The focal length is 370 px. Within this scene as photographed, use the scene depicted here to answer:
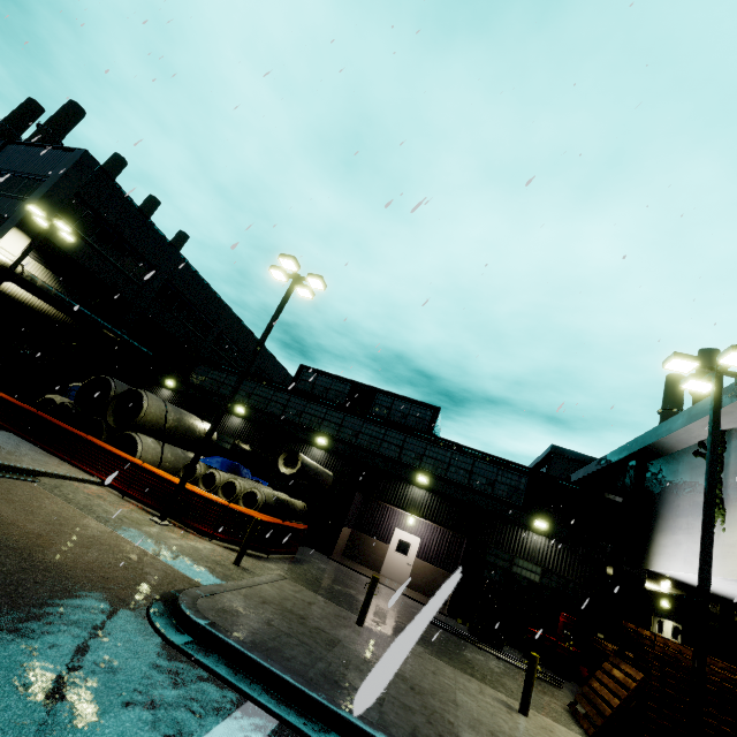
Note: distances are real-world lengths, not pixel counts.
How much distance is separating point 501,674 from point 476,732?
6083 mm

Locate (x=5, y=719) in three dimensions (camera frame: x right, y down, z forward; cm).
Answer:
(-332, 321, 337)

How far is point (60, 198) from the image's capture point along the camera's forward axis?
21391mm

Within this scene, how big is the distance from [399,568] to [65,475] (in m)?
15.8

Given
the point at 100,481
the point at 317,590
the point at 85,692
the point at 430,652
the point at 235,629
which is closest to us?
the point at 85,692

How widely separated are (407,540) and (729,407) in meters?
15.2

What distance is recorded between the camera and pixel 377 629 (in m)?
9.80

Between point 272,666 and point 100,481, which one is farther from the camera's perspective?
point 100,481

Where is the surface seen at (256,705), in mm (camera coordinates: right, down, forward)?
(-1541, 4624, 5059)

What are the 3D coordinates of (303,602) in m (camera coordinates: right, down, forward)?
(-1.65, 5.95, 9.35)

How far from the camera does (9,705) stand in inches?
139

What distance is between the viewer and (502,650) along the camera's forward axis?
13555 millimetres

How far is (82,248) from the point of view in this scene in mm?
23312

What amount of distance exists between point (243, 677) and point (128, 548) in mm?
5060

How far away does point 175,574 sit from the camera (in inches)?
332

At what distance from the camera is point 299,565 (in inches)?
553

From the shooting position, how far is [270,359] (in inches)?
1795

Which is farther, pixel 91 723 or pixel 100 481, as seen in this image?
pixel 100 481

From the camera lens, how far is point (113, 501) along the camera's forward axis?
11773mm

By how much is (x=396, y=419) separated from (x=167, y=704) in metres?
20.7

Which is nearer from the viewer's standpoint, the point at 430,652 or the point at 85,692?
the point at 85,692

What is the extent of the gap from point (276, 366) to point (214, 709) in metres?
44.1

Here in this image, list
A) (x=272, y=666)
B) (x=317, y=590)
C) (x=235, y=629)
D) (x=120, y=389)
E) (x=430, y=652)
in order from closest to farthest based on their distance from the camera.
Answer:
(x=272, y=666), (x=235, y=629), (x=430, y=652), (x=317, y=590), (x=120, y=389)
